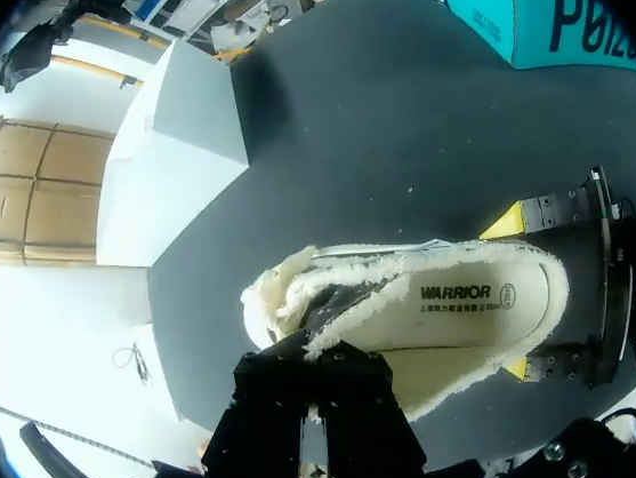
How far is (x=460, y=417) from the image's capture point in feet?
0.456

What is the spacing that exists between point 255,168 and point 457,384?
298 mm

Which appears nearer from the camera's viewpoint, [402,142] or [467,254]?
[467,254]

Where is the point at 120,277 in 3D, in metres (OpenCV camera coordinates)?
(-1.087, 0.200, 0.988)

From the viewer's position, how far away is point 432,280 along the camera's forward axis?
0.505 ft

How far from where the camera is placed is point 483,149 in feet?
0.514

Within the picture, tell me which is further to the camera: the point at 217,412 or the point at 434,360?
the point at 217,412

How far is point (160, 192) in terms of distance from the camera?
261mm

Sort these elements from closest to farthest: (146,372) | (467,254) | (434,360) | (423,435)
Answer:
1. (467,254)
2. (434,360)
3. (423,435)
4. (146,372)

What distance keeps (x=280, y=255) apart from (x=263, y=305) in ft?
0.333

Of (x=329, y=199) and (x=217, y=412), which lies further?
(x=217, y=412)

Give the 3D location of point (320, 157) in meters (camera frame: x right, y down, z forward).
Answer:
(0.003, -0.084, 0.240)

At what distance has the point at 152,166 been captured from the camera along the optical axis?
8.42 inches

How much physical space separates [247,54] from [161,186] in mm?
316

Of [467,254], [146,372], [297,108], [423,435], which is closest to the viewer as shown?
[467,254]

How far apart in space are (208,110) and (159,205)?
0.480 feet

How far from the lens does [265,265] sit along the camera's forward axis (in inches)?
10.40

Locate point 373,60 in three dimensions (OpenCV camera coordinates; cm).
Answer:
(6.4, -20.5, 21.5)

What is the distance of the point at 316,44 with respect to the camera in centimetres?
26.2

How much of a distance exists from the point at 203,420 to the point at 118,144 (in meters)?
0.635

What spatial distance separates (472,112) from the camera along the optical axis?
0.529 feet

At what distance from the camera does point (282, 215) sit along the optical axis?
0.846 feet

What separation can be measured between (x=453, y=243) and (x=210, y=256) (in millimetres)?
303
